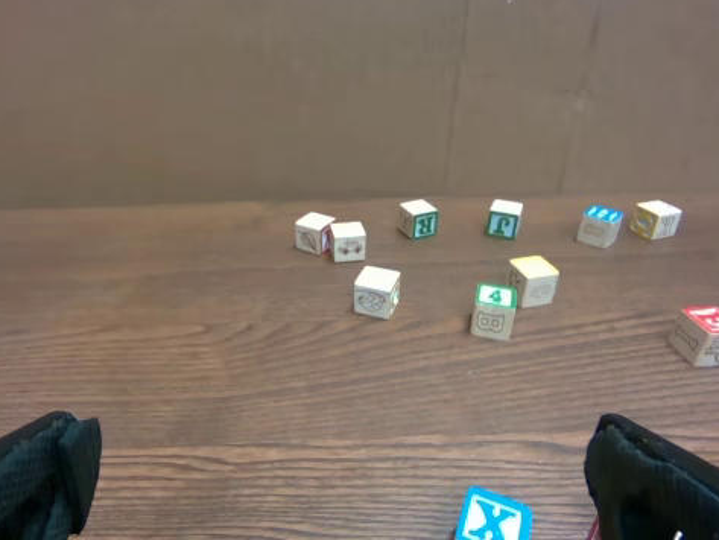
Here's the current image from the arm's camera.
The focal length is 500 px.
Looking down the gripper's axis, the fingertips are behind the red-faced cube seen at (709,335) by 20.9 centimeters.
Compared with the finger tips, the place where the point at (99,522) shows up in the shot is lower.
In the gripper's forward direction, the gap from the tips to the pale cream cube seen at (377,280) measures 28.1 centimeters.
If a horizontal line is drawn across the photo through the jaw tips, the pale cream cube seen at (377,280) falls above it.
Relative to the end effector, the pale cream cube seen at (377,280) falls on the right.
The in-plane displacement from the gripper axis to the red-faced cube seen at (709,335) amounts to 26.2 centimeters right and 11.6 centimeters down.
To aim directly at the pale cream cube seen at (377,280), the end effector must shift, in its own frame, down.
